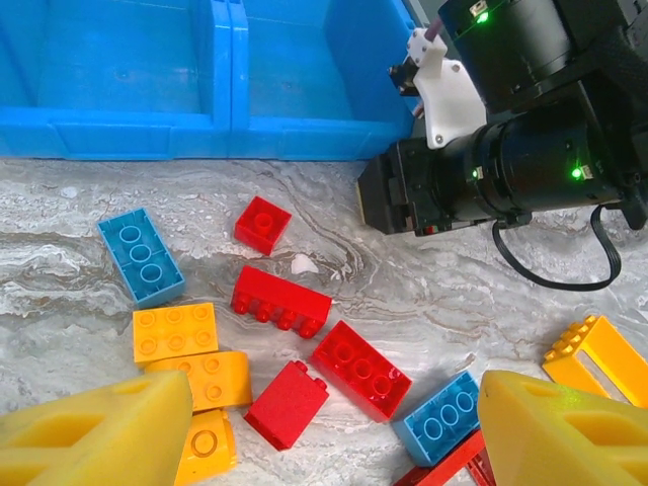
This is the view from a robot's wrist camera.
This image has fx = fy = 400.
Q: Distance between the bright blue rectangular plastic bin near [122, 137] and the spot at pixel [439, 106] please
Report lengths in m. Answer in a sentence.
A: As the crow flies, the bright blue rectangular plastic bin near [122, 137] to the spot at pixel [439, 106] is 0.216m.
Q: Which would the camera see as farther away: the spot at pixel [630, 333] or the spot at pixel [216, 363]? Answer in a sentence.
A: From the camera's viewpoint, the farther of the spot at pixel [630, 333] and the spot at pixel [216, 363] is the spot at pixel [630, 333].
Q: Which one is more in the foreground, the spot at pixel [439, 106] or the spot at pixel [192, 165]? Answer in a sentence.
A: Looking at the spot at pixel [439, 106] and the spot at pixel [192, 165], what sits nearer the lens is the spot at pixel [439, 106].
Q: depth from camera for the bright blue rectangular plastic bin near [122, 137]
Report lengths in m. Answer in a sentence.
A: The z-distance from the camera to the bright blue rectangular plastic bin near [122, 137] is 0.268m.
